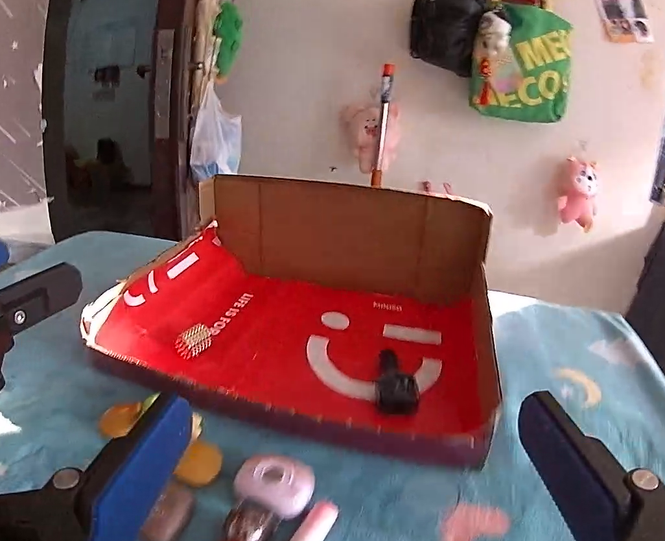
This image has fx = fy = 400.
Looking at this photo, what's the depth of the point at (459, 96), in mm?
1184
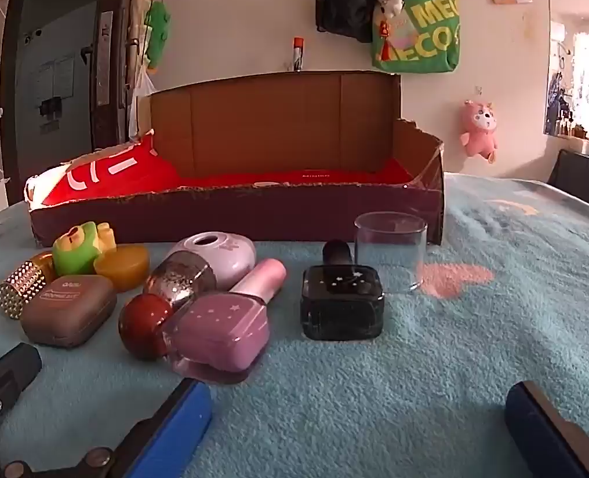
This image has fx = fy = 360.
Looking at this photo, what's the depth of the point at (354, 62), in mm?
1232
